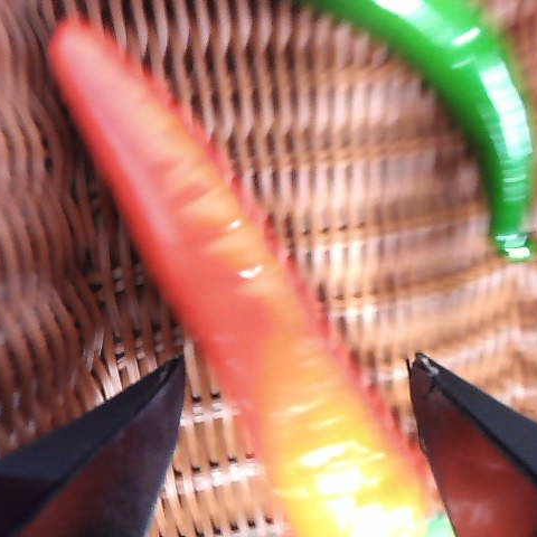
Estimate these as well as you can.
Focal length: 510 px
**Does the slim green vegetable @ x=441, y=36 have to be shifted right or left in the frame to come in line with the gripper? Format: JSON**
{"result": "left"}

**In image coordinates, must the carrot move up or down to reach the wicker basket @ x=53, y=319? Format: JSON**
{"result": "up"}

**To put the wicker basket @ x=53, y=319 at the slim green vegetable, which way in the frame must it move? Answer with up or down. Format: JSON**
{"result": "up"}

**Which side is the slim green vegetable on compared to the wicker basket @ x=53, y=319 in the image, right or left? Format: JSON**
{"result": "right"}

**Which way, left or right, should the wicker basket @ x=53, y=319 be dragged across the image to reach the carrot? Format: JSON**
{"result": "right"}

